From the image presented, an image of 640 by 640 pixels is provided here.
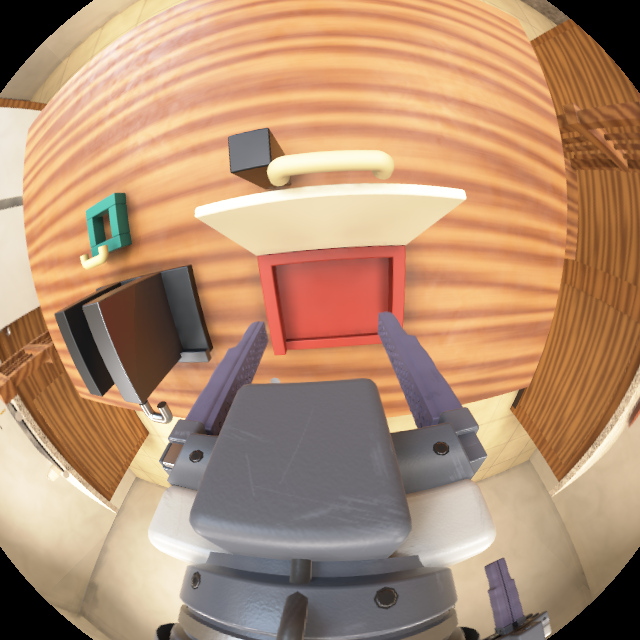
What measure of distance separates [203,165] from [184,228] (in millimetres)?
94

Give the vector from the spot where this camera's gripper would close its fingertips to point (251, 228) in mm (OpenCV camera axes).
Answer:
(-55, -77, 1)

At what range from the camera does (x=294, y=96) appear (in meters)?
0.208

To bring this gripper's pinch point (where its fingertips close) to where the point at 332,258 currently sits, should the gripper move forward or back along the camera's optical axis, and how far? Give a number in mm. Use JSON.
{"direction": "forward", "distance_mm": 102}

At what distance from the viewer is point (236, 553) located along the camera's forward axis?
0.080ft

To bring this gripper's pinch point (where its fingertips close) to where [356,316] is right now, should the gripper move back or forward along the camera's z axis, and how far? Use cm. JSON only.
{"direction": "forward", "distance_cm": 15.4}

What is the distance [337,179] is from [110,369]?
0.372m

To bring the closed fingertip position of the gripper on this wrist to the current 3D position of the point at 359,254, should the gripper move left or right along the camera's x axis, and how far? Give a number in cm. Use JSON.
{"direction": "right", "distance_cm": 4.5}

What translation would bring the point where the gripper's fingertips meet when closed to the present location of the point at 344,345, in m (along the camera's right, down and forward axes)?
(0.033, 0.031, 0.164)

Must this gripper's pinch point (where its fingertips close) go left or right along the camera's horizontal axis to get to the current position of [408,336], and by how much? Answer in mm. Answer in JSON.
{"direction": "right", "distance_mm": 48}

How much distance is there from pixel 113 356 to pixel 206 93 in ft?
1.222

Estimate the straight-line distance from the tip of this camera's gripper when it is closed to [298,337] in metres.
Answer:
0.173

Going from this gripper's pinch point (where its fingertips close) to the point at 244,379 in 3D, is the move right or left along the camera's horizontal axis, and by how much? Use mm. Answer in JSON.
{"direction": "left", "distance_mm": 41}

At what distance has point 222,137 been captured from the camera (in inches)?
9.05

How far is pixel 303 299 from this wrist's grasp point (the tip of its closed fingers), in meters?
0.151

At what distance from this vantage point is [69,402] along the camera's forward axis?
0.884 metres

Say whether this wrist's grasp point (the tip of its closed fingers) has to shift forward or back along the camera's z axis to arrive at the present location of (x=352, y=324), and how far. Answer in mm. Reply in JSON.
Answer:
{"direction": "forward", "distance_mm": 159}

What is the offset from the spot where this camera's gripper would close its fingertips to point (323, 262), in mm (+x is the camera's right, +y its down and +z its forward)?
(3, -78, 125)

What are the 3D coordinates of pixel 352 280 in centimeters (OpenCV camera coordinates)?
(4.2, -5.1, 30.2)

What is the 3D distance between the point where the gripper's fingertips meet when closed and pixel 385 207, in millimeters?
96
